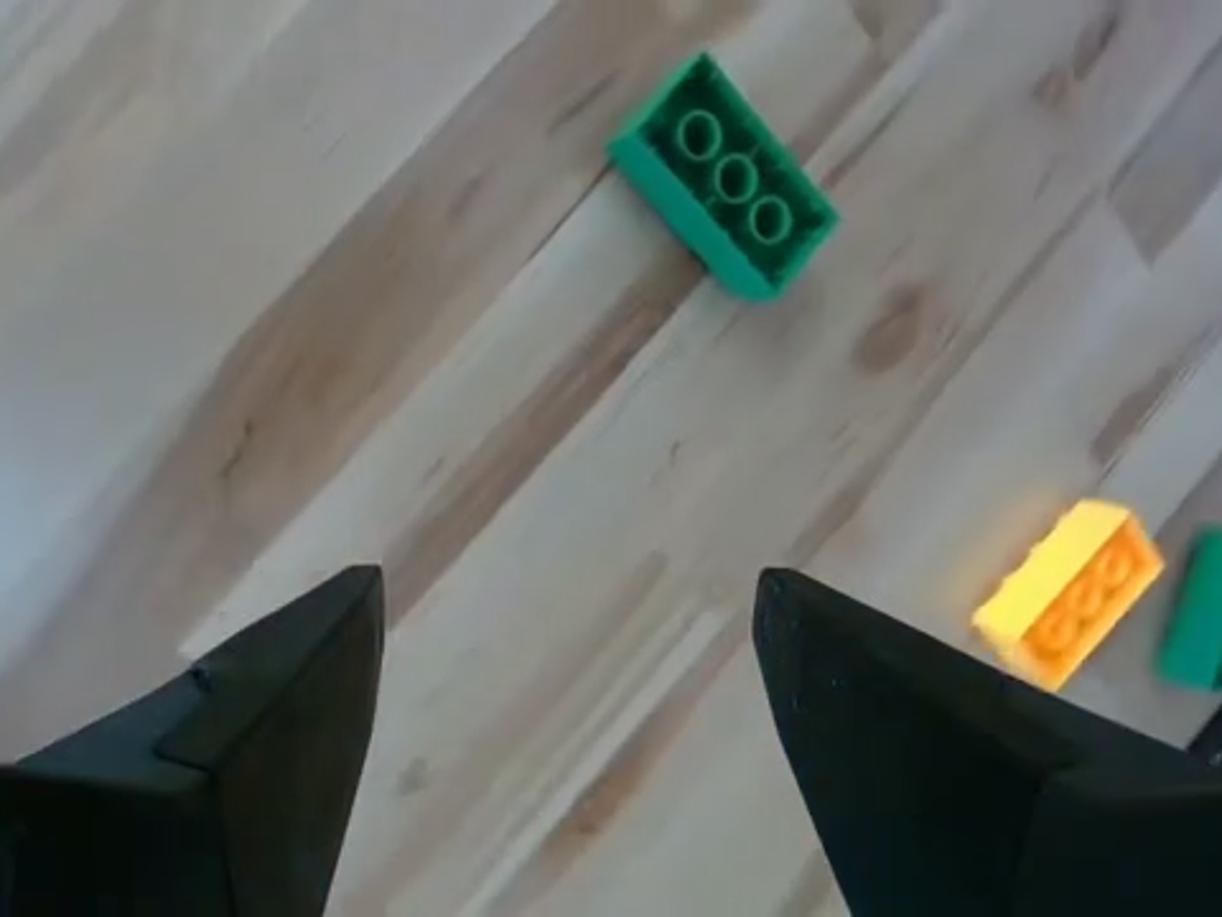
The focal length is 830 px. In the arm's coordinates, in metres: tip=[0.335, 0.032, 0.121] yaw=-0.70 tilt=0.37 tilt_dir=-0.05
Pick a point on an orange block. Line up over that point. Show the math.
Orange block: at (1050, 615)
Spot straight below the gripper: (409, 475)
Error right in the picture ≈ 0.227 m
Error up in the picture ≈ -0.058 m
Picture right, in the arm's axes = (cos(yaw), sin(yaw)) = (cos(-0.70), sin(-0.70)) = (0.765, -0.644)
Picture up, in the arm's axes = (-sin(yaw), cos(yaw)) = (0.644, 0.765)
Move = error right * picture right + error up * picture up = 0.227 * (0.765, -0.644) + (-0.058) * (0.644, 0.765) = (0.136, -0.191) m
Target = tip + move = (0.335, 0.032) + (0.136, -0.191) = (0.471, -0.159) m
Length of the move = sqrt(0.136^2 + (-0.191)^2) = 0.234 m
Lined up already (within 0.02 m)? 0.234 >= 0.02, so no
